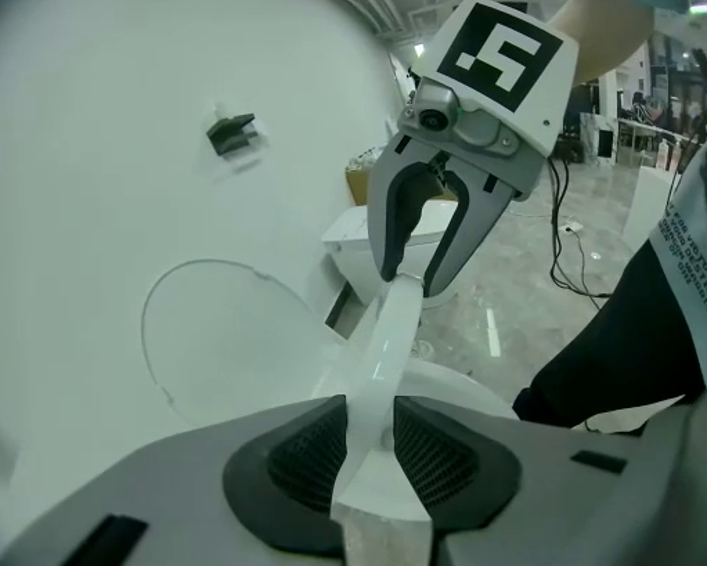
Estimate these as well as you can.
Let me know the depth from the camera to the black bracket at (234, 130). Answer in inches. 24.5 in
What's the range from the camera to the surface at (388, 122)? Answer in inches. 93.6 in
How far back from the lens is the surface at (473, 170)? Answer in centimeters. 11.3 cm
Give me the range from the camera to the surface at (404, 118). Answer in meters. 0.128 m
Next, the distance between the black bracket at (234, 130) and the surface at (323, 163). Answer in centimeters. 64.1 cm
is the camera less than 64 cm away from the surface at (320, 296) no
